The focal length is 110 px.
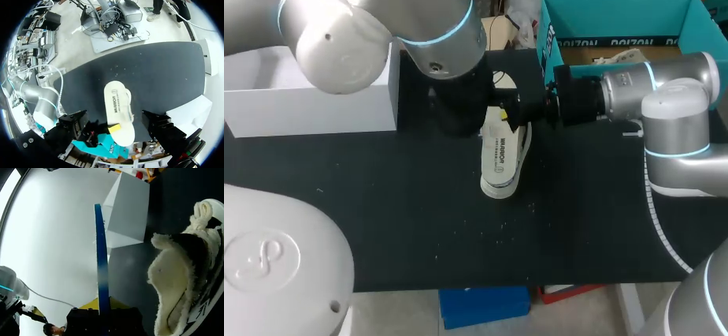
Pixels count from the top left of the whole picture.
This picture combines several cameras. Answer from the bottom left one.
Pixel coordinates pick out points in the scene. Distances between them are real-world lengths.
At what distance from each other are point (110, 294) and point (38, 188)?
6.529 feet

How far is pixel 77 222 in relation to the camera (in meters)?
1.504

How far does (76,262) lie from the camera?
150.1 cm

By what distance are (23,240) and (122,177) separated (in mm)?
1691

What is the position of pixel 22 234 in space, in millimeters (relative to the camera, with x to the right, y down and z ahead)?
(-1396, -307, 1262)

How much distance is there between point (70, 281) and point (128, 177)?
1496 millimetres

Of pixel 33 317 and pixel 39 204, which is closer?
pixel 33 317

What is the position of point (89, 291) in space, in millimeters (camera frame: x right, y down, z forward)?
(-345, 602, 1551)

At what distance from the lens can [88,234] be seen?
155.3cm

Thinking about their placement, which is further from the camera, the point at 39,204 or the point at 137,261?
the point at 39,204

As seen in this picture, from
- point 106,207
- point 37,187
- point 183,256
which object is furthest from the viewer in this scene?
point 37,187

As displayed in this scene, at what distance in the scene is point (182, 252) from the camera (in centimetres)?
7.7

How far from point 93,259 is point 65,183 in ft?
4.555

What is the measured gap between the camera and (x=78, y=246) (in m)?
1.516

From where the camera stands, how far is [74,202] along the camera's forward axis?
1.486 meters

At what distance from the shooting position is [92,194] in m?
1.557

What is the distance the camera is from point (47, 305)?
4.384 ft
